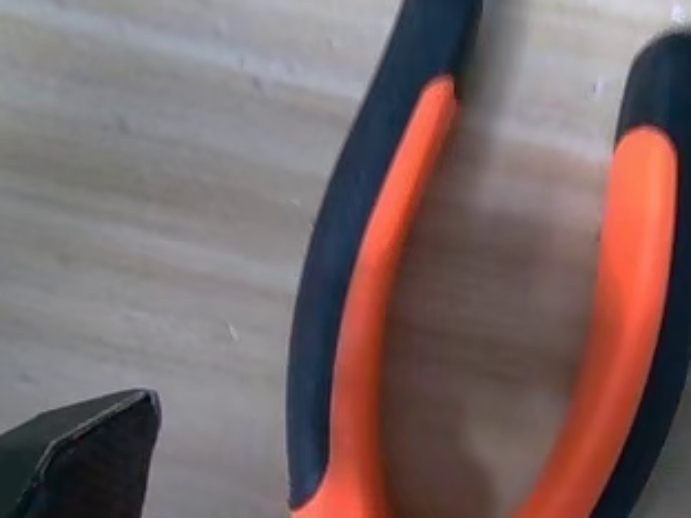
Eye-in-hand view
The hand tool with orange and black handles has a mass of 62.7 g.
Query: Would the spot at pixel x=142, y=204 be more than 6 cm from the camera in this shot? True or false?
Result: True.
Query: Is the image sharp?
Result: No, it looks rather soft and blurry.
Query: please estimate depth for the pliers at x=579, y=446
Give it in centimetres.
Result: 12.1 cm.
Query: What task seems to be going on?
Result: The gripper seems to be approaching a hand tool, perhaps to pick it up.
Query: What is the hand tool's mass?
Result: The hand tool's mass is 62.7 g.
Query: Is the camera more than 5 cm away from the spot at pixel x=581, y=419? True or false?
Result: True.
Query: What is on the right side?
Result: It is a pair of pliers with orange and black handles.
